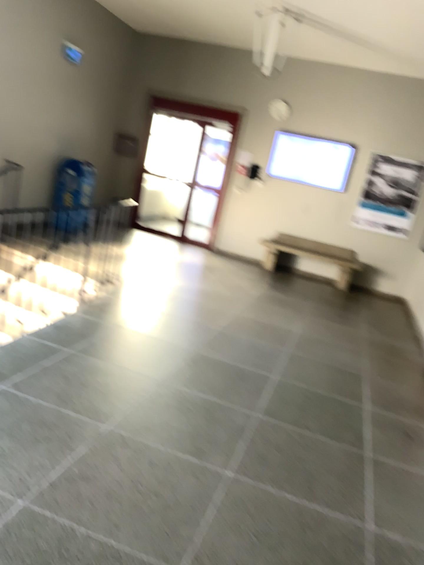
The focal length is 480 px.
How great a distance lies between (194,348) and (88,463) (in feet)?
5.72

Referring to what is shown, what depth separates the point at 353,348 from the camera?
188 inches

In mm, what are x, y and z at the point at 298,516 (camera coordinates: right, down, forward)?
(388, 1073, 2170)

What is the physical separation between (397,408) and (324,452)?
3.71 feet

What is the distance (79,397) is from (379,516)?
170cm

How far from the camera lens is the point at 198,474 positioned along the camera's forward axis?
2.30 meters

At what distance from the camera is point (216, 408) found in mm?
2975

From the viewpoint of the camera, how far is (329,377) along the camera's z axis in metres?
3.90

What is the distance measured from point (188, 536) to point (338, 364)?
8.74 ft

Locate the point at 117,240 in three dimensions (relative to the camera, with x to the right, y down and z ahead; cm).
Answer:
(-95, -40, 472)

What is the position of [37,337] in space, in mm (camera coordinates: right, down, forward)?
(-1263, 409, 3430)

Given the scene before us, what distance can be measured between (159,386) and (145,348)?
605 millimetres

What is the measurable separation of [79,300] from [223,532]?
2.82 metres

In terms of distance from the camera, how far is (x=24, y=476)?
2.05m

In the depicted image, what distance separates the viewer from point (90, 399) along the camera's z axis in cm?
276

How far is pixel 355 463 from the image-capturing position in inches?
106

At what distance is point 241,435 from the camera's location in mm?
2730

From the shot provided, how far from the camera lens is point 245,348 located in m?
4.12
